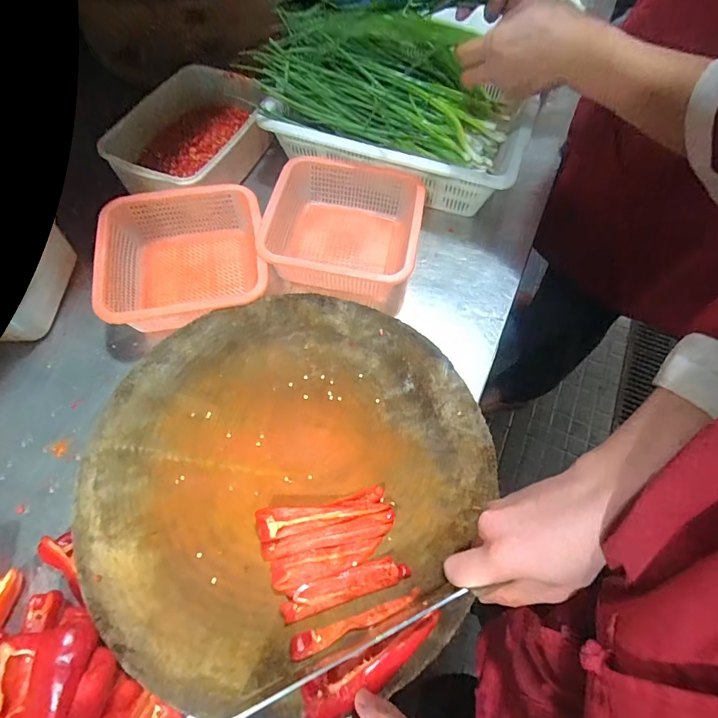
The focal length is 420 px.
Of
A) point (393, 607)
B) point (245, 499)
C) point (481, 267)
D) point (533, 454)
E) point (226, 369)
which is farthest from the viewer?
point (533, 454)

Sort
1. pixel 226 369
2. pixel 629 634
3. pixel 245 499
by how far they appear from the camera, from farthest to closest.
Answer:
1. pixel 226 369
2. pixel 245 499
3. pixel 629 634

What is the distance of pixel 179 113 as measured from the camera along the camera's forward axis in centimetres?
72.3

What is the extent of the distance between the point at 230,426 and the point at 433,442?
22.2cm

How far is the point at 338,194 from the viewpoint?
2.238ft

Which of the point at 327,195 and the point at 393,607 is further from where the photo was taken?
the point at 327,195

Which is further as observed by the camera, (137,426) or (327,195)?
(327,195)

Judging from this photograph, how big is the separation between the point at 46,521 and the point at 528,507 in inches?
19.86

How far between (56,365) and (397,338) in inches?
17.85

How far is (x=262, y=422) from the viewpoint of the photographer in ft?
1.538

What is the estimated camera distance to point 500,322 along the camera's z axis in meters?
0.600

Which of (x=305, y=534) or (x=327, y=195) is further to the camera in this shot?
(x=327, y=195)

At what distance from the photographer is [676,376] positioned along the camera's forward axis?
30.5 centimetres

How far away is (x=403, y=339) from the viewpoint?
1.655 feet

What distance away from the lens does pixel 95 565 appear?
0.391 meters

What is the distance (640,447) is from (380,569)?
0.243m

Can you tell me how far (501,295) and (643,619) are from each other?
0.462 metres

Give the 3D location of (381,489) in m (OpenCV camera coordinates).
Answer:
(0.023, 0.133, 0.429)

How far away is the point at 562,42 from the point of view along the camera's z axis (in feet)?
1.418

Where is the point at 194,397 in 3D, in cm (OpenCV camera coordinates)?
(-18.5, 4.3, 47.3)

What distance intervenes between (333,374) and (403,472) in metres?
0.136

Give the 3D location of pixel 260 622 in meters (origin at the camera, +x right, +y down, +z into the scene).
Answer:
(-0.089, 0.238, 0.380)

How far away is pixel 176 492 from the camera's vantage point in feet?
1.411
